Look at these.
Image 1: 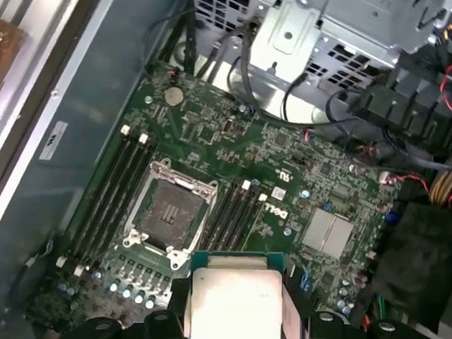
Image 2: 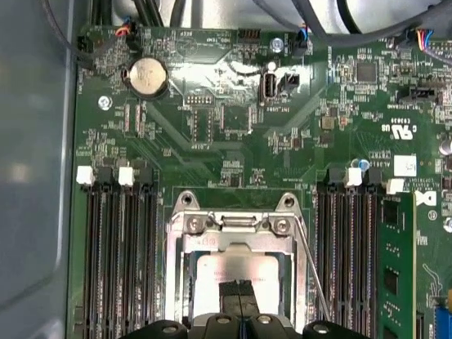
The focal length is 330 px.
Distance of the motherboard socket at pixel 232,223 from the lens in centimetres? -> The camera is 17.2 centimetres from the motherboard socket at pixel 232,223.
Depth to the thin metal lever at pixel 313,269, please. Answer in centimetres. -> About 17.7 centimetres.
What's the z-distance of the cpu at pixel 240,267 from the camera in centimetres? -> Estimated at 16.9 centimetres.
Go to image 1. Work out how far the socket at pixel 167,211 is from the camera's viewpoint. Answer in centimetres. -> Approximately 33.8 centimetres.
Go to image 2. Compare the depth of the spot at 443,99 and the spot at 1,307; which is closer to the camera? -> The spot at 1,307 is in front.
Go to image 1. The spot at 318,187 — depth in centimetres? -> That's 35.2 centimetres.
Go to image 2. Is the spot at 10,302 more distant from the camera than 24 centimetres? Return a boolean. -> false
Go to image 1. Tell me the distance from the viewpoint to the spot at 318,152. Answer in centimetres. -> 35.2 centimetres, roughly.
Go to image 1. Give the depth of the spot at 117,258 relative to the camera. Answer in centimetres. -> Roughly 33.0 centimetres.
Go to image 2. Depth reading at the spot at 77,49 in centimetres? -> Somewhere near 16.8 centimetres.
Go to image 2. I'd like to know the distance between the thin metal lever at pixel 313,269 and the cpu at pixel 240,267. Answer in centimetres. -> Roughly 4.0 centimetres.
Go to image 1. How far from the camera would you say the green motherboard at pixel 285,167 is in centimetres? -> The camera is 35.0 centimetres from the green motherboard at pixel 285,167.
